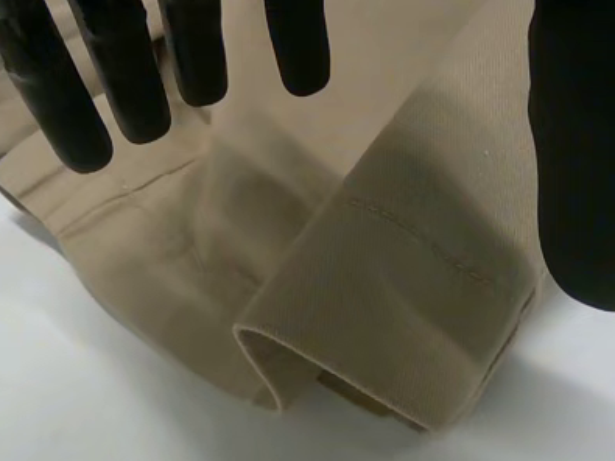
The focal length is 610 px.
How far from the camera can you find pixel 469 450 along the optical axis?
148mm

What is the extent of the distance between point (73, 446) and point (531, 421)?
13.5 cm

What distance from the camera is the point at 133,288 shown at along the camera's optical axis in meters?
0.212

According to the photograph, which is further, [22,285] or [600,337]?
[22,285]

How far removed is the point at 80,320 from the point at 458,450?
14.5cm

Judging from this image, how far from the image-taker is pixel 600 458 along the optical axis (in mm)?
138

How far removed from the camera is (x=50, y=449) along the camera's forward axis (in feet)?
0.618

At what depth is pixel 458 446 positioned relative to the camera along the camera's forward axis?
14.9cm

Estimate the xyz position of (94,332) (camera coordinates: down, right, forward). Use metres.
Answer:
(0.037, -0.077, 0.217)

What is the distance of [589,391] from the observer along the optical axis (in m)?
0.149

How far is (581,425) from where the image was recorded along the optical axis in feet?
0.472

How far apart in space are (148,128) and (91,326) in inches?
4.24

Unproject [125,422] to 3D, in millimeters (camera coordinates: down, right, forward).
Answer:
(60, -57, 186)

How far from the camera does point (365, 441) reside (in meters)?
0.157

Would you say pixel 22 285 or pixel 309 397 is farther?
pixel 22 285

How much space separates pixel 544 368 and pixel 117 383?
13.0 cm

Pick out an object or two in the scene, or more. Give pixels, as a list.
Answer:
- leg hem (396,310)
